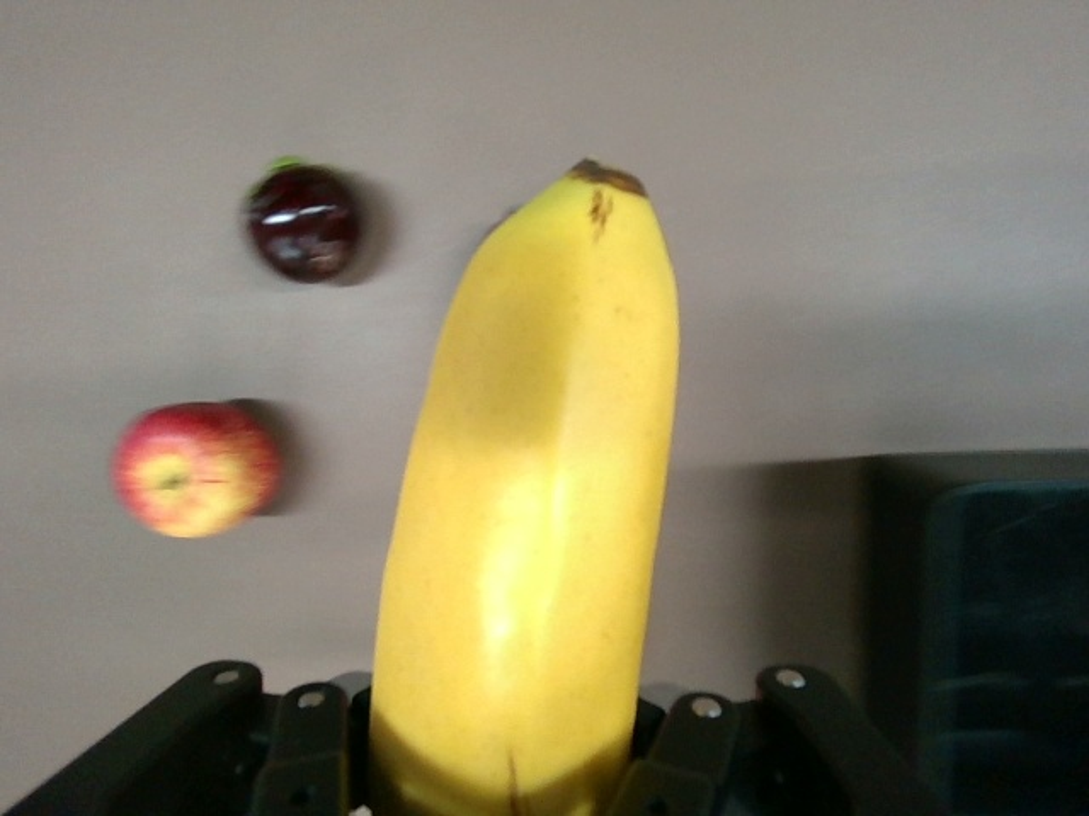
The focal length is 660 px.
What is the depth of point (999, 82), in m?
0.333
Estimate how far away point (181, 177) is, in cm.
37.5
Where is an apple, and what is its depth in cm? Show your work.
Position in the image: (191, 470)
Edge pixels: (197, 403), (197, 536)
Size in pixels = 536 − 403 = 133 px
Real size ≈ 6.9 cm
Depth = focal length × real size / size in pixels = 660 × 6.9 / 133 = 34.2 cm
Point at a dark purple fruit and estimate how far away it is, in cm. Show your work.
Position in the image: (303, 220)
Edge pixels: (251, 196), (356, 248)
Size in pixels = √((356 − 251)² + (248 − 196)²) = 117 px
Real size ≈ 5.6 cm
Depth = focal length × real size / size in pixels = 660 × 5.6 / 117 = 31.6 cm
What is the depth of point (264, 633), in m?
0.411
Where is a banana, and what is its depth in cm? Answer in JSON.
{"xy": [530, 509], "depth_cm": 9.3}
